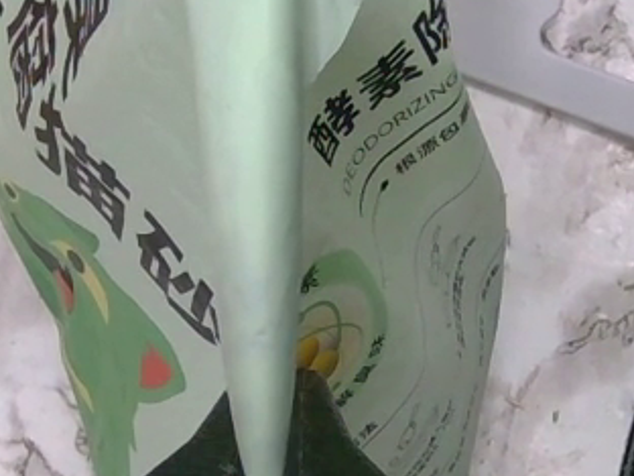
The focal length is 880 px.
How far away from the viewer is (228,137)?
11.0 cm

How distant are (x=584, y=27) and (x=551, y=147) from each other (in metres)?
0.051

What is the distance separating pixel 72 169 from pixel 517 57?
221 mm

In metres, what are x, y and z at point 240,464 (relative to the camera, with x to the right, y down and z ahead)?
(-0.009, 0.026, 0.099)

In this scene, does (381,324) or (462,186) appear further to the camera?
(462,186)

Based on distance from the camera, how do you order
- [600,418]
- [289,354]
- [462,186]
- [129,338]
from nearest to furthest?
1. [289,354]
2. [129,338]
3. [462,186]
4. [600,418]

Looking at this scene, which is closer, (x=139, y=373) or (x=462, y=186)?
(x=139, y=373)

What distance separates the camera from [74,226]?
191mm

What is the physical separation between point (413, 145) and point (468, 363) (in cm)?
9.6

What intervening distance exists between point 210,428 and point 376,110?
7.2 cm

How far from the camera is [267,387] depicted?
4.30 inches

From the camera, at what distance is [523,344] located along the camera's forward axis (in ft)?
1.106

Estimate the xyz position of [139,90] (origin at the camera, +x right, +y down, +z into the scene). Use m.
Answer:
(-0.028, -0.023, 0.142)

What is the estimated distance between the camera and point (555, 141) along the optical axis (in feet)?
1.142

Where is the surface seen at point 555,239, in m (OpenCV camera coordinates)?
(0.093, 0.001, 0.343)

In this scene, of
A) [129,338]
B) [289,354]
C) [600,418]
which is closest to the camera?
[289,354]

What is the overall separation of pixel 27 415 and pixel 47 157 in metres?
0.188

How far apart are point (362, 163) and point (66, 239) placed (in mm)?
74

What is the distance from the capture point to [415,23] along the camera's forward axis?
156 millimetres

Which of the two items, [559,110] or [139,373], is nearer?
[139,373]

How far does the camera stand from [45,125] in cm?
18.3

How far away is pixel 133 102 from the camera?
0.146 metres

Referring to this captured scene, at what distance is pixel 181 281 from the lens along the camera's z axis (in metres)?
0.153
